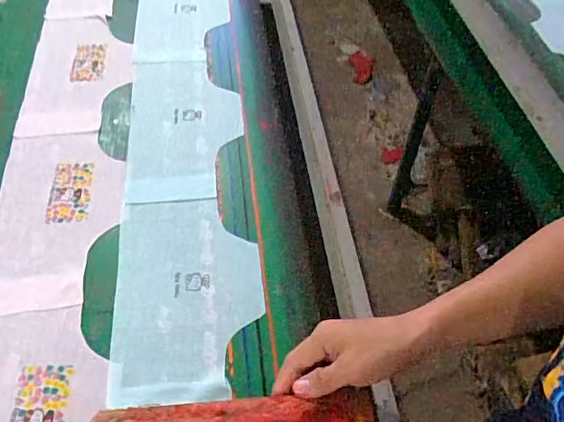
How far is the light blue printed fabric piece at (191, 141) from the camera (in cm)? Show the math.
Edges: (181, 62), (181, 201)
Physical span ≈ 20.9 cm
Span in pixels = 201 - 62 = 139 px
Focal length ≈ 490 px
Distance = focal length * physical span / span in pixels = 490 * 20.9 / 139 = 73.7 cm
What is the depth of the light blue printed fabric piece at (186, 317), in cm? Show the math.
Edges: (187, 200), (187, 403)
Physical span ≈ 23.4 cm
Span in pixels = 403 - 200 = 203 px
Distance = focal length * physical span / span in pixels = 490 * 23.4 / 203 = 56.5 cm
